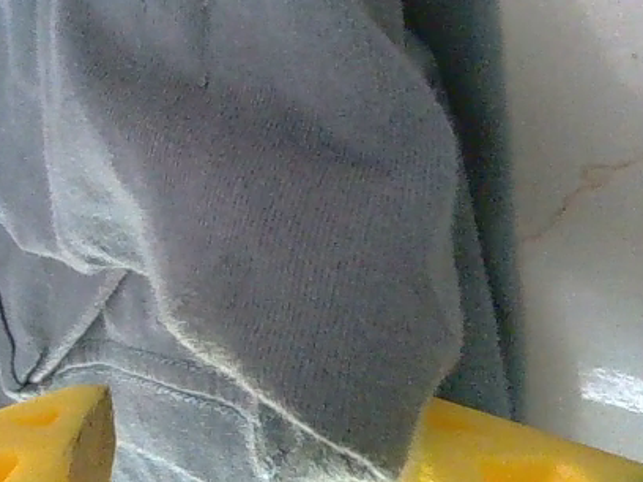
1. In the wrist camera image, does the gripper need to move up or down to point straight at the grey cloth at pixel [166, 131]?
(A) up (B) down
(A) up
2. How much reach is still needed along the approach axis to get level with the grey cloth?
1.4 cm
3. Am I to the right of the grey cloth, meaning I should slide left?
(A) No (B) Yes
(B) Yes
